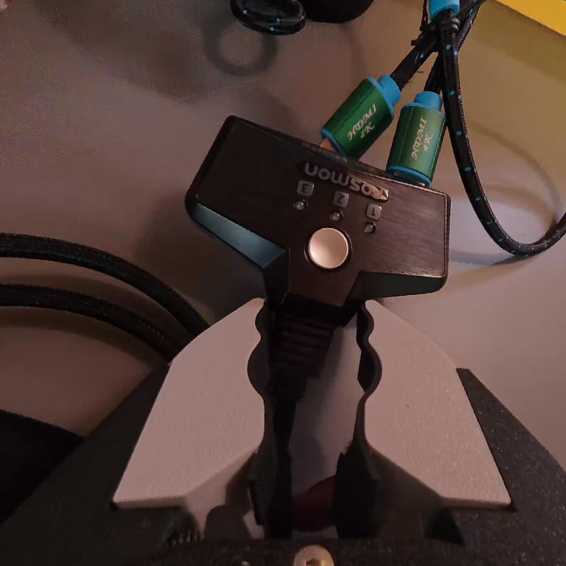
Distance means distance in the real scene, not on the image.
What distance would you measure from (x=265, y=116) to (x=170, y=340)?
12.1cm

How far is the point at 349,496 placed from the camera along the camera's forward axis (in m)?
0.123

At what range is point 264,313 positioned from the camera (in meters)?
0.123

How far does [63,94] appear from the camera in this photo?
0.561ft

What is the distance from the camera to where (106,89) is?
0.578ft

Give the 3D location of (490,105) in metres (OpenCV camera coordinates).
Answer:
(0.133, -0.110, 0.224)

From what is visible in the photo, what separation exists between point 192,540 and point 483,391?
0.072 metres

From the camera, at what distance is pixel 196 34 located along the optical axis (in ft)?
0.651

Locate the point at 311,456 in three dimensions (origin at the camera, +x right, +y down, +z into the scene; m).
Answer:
(0.012, 0.070, 0.130)

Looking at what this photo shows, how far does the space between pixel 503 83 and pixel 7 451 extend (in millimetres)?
317

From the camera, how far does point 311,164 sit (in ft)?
0.424

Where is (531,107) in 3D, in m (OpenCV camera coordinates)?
(0.167, -0.113, 0.232)

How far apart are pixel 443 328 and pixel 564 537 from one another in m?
0.118

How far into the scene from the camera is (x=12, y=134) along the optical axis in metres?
0.160

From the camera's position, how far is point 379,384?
0.083 metres

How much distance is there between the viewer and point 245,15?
0.600 feet

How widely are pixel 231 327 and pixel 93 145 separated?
0.355ft
